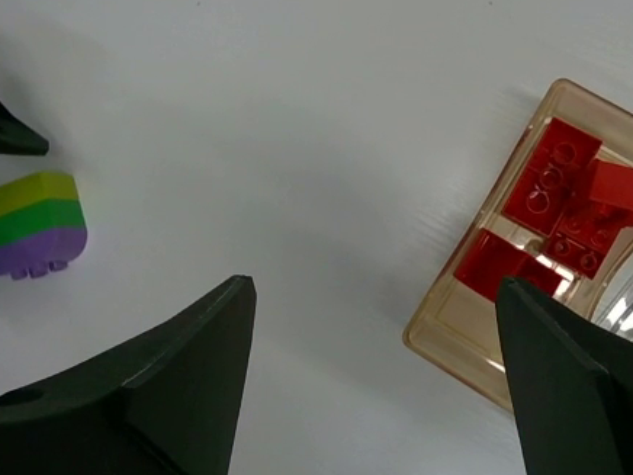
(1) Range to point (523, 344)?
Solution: approximately 0.12 m
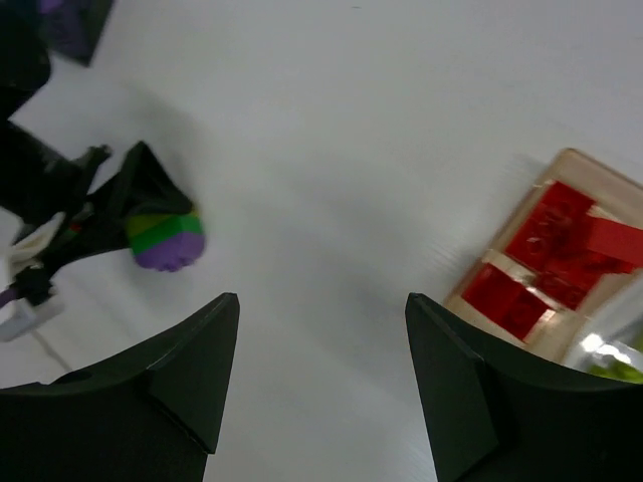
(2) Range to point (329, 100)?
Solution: approximately 0.37 m
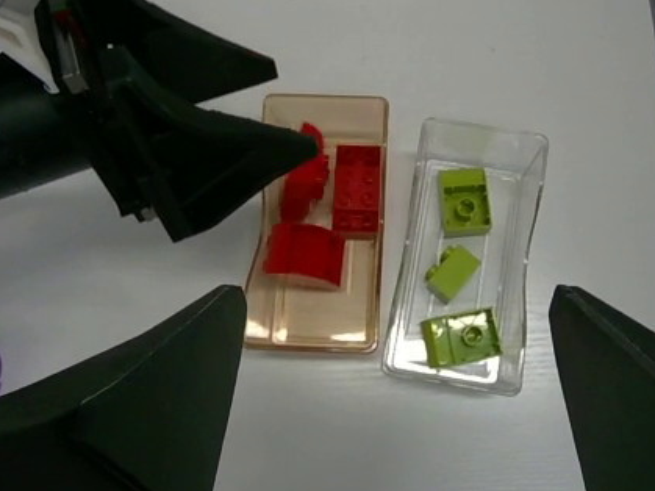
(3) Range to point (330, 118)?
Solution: approximately 0.41 m
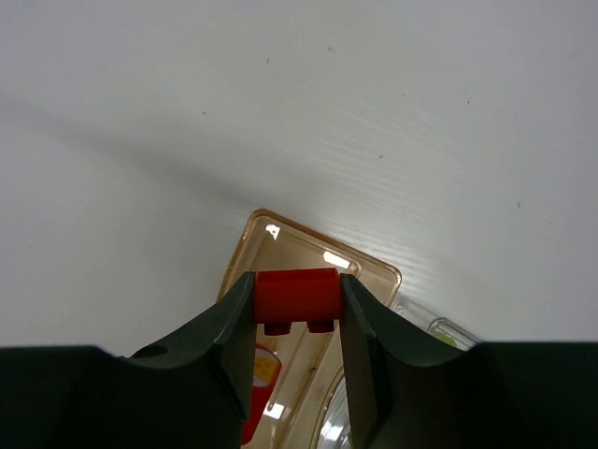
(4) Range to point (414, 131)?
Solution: approximately 0.24 m
